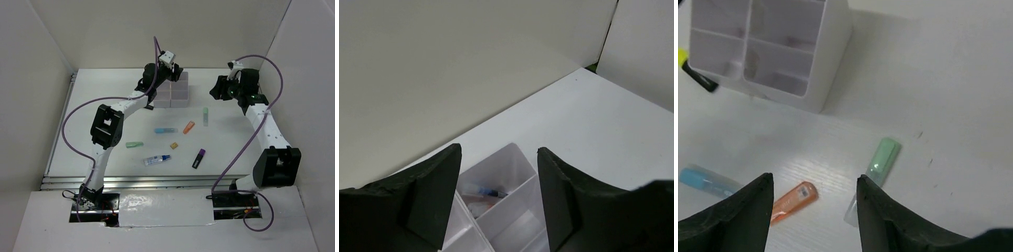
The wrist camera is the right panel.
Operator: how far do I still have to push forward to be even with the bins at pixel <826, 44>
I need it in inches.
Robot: The approach-axis offset between the TCP and the bins at pixel <826, 44> is 8.8 inches.
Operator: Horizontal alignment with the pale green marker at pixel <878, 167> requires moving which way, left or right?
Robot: To bring the tool in line with the pale green marker at pixel <878, 167>, nudge it right.
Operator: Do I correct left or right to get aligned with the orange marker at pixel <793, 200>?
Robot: To line up with the orange marker at pixel <793, 200>, the gripper must shift left.
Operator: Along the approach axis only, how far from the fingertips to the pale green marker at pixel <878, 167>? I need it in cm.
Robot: The approach-axis offset between the TCP and the pale green marker at pixel <878, 167> is 12.6 centimetres.
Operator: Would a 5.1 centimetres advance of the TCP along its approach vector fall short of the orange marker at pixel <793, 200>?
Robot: yes
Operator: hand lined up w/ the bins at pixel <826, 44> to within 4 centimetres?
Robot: no
